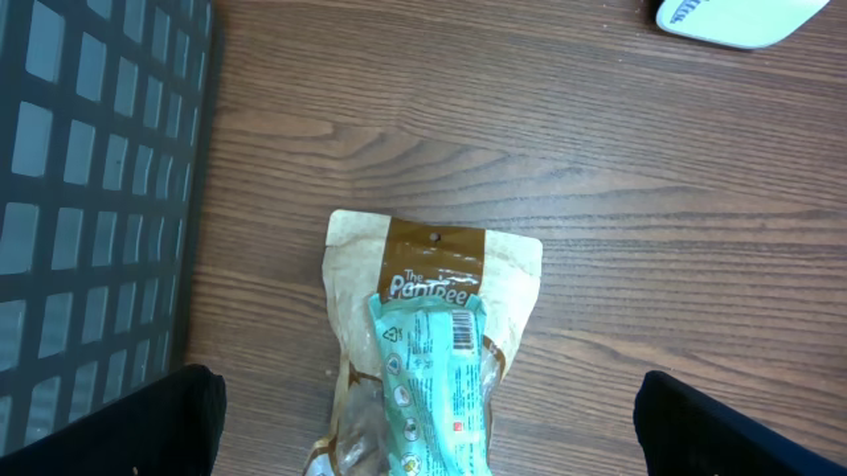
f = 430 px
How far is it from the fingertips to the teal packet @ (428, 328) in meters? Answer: 0.173 meters
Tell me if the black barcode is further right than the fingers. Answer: yes
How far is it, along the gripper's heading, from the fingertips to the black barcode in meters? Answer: 0.155 meters
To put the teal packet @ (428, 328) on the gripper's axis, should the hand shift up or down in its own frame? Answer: down
